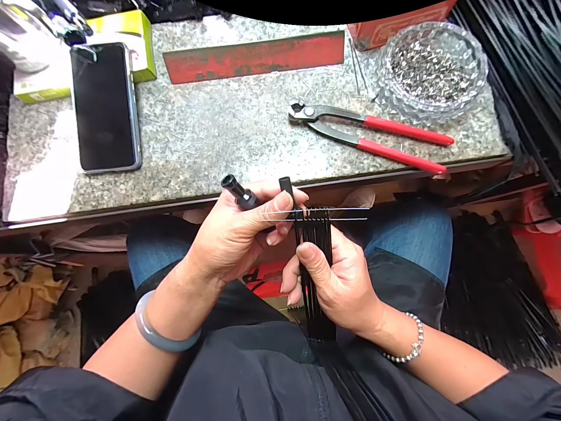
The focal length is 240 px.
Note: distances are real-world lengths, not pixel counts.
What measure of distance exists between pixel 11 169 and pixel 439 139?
54.5 cm

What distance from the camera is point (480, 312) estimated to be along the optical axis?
0.965 m

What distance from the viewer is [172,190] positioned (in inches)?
11.97

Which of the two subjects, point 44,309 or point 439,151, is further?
point 44,309

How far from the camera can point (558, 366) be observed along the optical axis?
0.935 metres

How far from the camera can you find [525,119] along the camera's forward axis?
29.0 cm

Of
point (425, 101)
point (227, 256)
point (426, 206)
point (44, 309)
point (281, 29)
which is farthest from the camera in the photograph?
point (44, 309)

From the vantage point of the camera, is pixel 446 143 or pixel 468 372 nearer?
pixel 468 372

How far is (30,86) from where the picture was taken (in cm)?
31.8

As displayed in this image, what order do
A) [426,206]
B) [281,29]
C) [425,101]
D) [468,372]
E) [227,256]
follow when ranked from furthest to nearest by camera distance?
[426,206] → [281,29] → [425,101] → [468,372] → [227,256]

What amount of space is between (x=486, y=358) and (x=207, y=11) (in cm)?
54.7

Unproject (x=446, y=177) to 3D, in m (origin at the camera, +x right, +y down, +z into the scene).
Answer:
(0.645, -0.130, 0.945)

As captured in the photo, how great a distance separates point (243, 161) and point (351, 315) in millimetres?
211

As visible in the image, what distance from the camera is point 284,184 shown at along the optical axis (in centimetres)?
20.4

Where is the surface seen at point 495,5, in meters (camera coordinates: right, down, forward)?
(0.264, -0.252, 0.299)

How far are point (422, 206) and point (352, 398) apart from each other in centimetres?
35.9

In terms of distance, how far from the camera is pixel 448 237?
426 mm

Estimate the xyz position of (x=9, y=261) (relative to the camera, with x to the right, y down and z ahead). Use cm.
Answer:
(-100.7, 19.1, 90.4)

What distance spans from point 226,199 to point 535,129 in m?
0.365

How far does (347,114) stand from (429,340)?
0.262 metres

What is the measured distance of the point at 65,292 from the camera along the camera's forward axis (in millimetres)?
1060

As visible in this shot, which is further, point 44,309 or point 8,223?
point 44,309

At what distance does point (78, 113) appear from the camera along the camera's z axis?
12.08 inches
